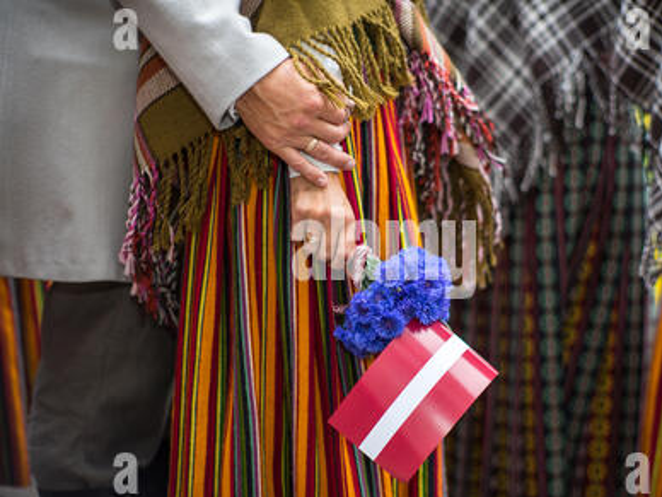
The vector from the grey trousers at (98, 386) to the red and white flag at (412, 397) has a length of 0.63 m.
In this image, the depth of the red and white flag at (412, 397) is roughly 1.50 m.
With the blue cornflower bouquet at (394, 299) set to zero depth, the grey trousers at (98, 386) sits at 0.31 m.
The z-distance from the camera to the spot at pixel (224, 205) is 1.66 m.
Weighing the spot at pixel (371, 67) against the spot at pixel (471, 427) for camera distance, the nearer is the spot at pixel (371, 67).
Measured in 3D, the distance from the blue cornflower bouquet at (394, 299) to the colorful striped skirt at (282, 352) is 0.23 m.
